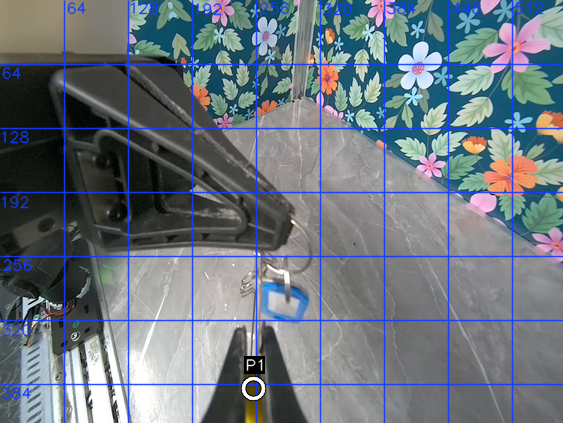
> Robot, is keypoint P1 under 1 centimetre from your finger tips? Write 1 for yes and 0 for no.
0
